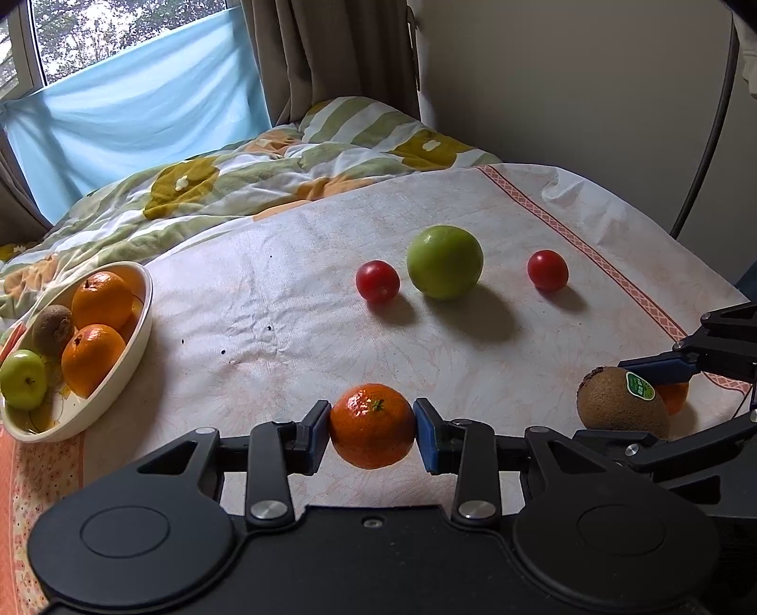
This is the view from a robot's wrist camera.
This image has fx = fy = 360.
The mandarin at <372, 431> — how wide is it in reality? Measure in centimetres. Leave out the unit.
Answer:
3.2
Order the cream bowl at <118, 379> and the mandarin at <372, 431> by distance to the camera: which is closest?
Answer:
mandarin
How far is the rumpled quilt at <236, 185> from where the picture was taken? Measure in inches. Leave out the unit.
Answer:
30.8
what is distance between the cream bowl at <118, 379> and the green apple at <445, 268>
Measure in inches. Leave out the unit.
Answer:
9.2
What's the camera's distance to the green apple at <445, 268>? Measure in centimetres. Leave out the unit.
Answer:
22.5
